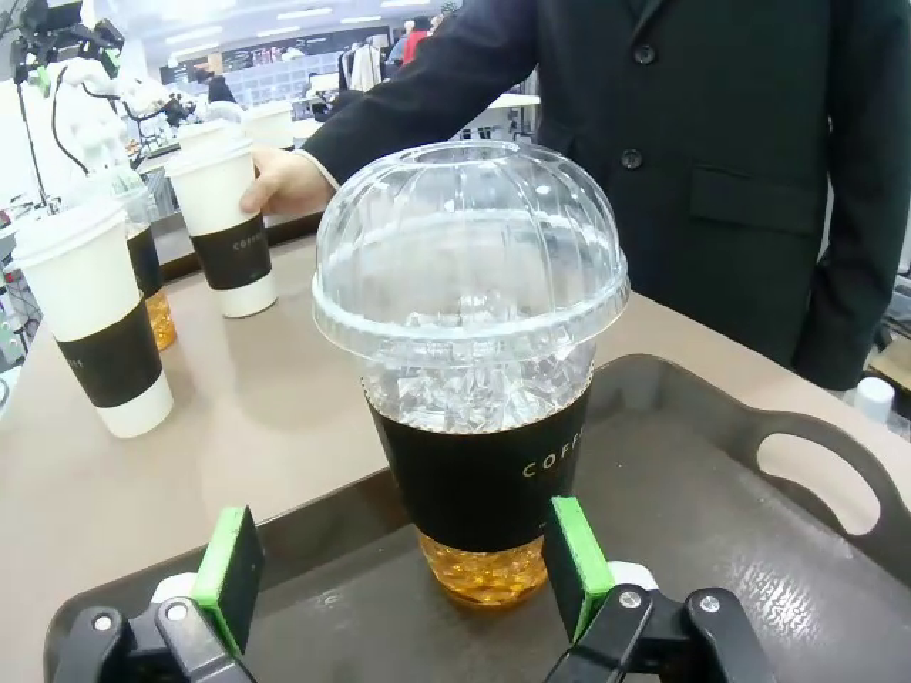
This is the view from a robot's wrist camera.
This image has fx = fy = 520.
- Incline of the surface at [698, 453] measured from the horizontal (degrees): 1
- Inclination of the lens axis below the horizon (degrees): 32
